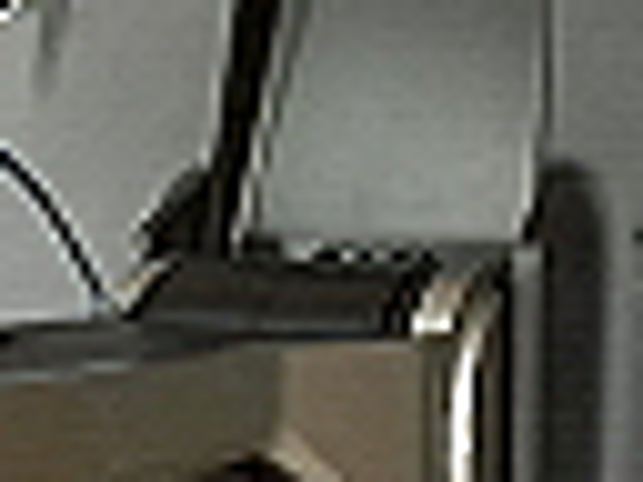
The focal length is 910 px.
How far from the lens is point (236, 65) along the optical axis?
0.53m

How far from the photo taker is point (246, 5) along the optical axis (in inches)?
21.00

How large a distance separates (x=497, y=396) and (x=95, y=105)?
321mm

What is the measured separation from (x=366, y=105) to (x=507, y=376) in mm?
202

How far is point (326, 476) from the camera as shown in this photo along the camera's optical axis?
30.1 cm

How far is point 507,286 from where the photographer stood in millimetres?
376

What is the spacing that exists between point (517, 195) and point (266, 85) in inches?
6.74

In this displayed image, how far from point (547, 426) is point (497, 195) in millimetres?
124

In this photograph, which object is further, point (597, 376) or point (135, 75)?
point (135, 75)

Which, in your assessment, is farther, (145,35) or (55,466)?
(145,35)

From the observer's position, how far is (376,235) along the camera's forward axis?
488mm

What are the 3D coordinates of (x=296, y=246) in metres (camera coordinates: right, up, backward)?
(-0.012, -0.002, -0.511)

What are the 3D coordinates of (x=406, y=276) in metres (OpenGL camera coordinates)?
(0.035, -0.014, -0.370)

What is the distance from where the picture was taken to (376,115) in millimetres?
507

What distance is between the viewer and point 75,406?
0.21 m

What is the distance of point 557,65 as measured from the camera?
0.43 m

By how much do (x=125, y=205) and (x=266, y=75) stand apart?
0.357ft

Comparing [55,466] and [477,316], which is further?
[477,316]

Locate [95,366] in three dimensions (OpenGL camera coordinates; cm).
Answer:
(-5.0, -2.8, -22.1)

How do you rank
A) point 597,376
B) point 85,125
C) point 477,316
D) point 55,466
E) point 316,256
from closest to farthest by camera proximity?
point 55,466 < point 477,316 < point 597,376 < point 316,256 < point 85,125

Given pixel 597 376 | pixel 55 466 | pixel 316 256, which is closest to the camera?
pixel 55 466

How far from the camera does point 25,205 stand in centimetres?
57.8

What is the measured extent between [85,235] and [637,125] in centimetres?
31.9
